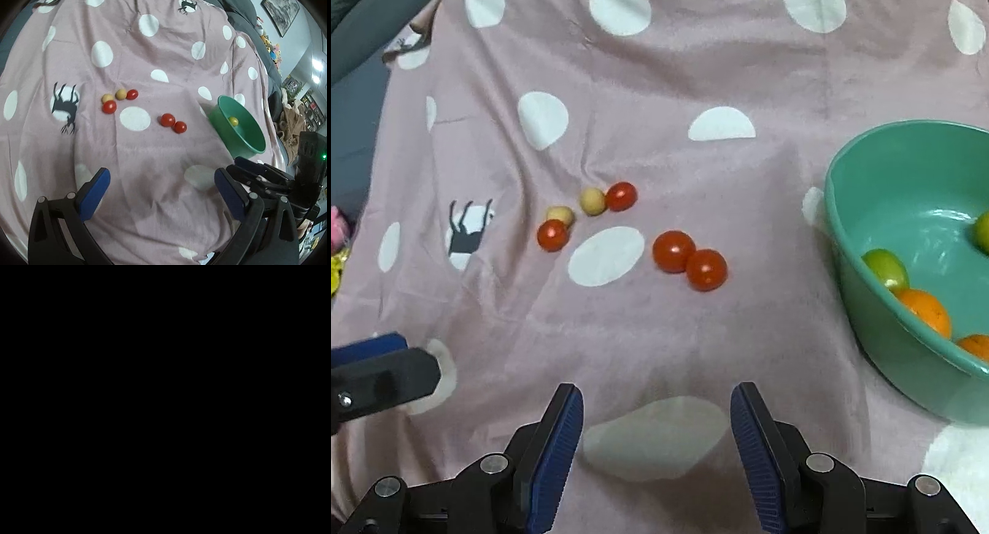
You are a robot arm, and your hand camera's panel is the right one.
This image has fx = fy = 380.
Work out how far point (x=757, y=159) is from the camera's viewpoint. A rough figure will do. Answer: That's 32 cm.
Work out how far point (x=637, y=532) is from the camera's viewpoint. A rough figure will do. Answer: That's 15 cm.
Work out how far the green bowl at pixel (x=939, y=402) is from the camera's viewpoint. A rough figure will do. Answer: That's 13 cm.
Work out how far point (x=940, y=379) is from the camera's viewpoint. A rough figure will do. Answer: That's 12 cm.
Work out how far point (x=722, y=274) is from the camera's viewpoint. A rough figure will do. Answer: That's 25 cm.
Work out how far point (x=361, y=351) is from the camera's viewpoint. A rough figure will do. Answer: That's 17 cm.
